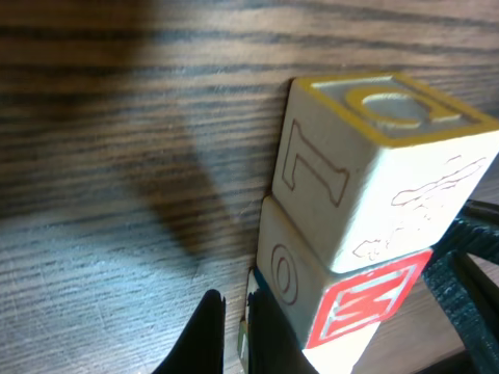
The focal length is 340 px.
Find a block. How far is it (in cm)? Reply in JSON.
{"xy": [388, 151], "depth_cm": 5.1}
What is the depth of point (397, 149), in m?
0.051
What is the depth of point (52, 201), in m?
0.068
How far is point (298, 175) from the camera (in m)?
0.074
